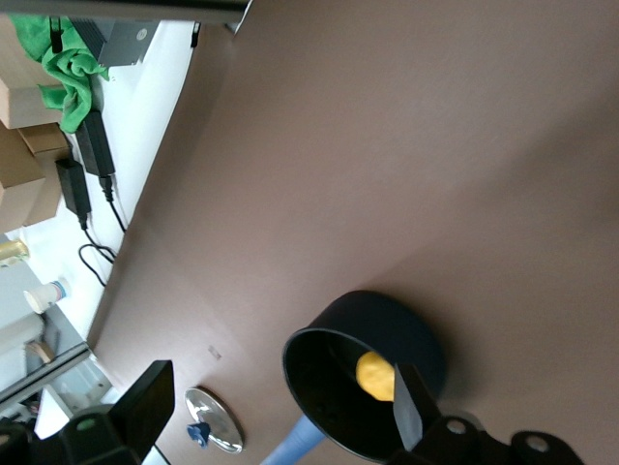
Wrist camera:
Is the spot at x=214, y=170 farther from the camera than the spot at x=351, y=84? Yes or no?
yes
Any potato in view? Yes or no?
yes
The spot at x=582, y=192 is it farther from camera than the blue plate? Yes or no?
not in view
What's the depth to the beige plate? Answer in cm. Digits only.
not in view
